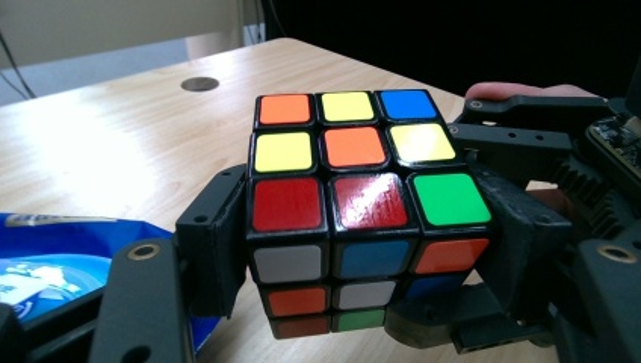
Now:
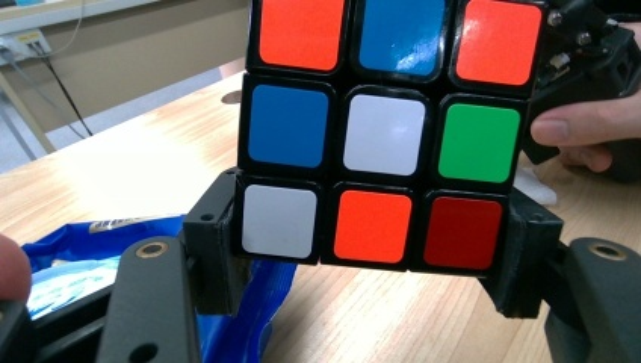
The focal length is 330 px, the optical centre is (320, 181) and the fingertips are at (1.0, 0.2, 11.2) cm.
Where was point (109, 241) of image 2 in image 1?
[30, 238]
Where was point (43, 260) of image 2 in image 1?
out of view
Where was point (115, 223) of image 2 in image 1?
[39, 219]
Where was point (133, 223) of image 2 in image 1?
[61, 222]
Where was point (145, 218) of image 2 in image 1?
[76, 218]
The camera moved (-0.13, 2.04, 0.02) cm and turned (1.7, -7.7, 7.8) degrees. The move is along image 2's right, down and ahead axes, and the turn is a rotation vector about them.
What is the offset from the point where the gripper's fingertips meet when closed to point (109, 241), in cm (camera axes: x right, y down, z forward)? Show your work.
Same point in image 1: (30, 238)
Lens distortion: small
Without the rotation = (30, 238) rotated by (-1.7, 7.7, -7.8) degrees = (109, 275)
Disparity in y = 275 - 241 = 34 px
Pixels from centre = 275 - 181 = 94 px
Depth = (focal length · move down - pixels from centre · move ahead) / disparity = (330 · 2.04 - 94 · 0.02) / 34 = (673.2 - 1.88) / 34 = 671.32 / 34 = 19.7 cm
Right of the camera = (x - centre x) · depth / focal length = (109 - 320) · 19.7 / 330 = -12.6 cm
Down from the camera = (y - centre y) · depth / focal length = (241 - 181) · 19.7 / 330 = 3.6 cm
Offset = (right, down, depth) - fingertips = (-12.6, 3.6, 19.7) - (1.0, 0.2, 11.2) = (-13.6, 3.4, 8.5) cm
Between the fingers? no
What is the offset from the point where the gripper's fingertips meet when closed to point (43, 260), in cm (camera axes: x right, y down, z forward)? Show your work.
Same point in image 1: out of view, so can't triangulate
Estimated depth ≈ 20.3 cm
Right of the camera ≈ -17.3 cm
Down from the camera ≈ 4.9 cm
Offset = (right, down, depth) - fingertips = (-17.3, 4.9, 20.3) - (1.0, 0.2, 11.2) = (-18.3, 4.7, 9.1) cm
Between the fingers? no
